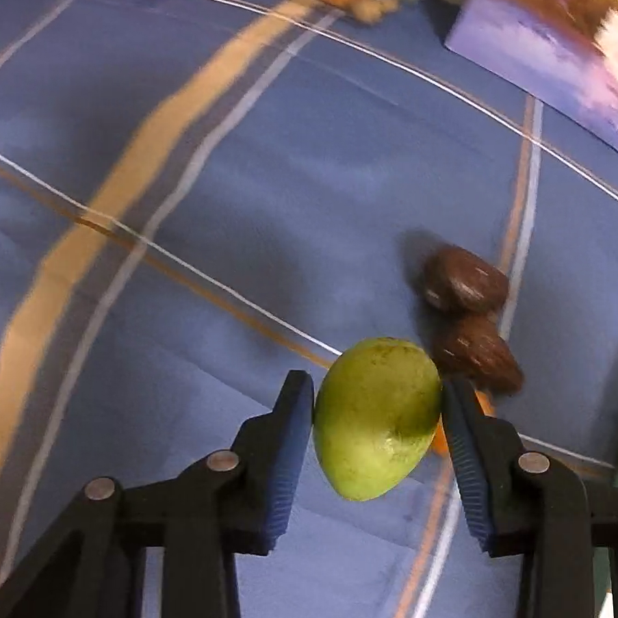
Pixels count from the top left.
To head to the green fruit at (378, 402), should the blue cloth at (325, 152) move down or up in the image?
Down
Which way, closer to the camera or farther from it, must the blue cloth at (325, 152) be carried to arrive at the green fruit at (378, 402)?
Closer
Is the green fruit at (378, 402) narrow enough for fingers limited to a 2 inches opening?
Yes
